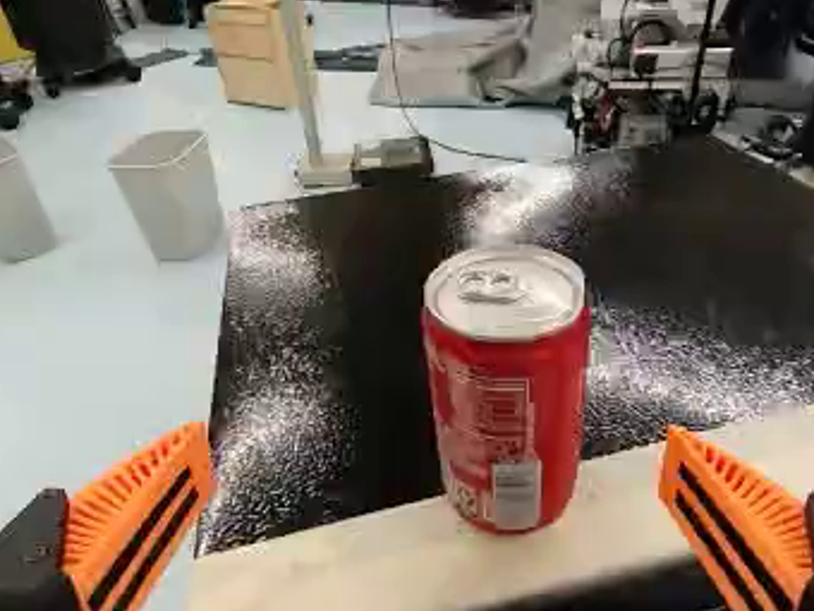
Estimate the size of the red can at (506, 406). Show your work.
Physical size ≈ 11.0 cm
Opposite edges: (506, 247), (506, 530)
Size in the image = 530 - 247 = 283 px
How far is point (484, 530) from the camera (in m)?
0.236
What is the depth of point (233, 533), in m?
0.249
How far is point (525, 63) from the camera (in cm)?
328.6
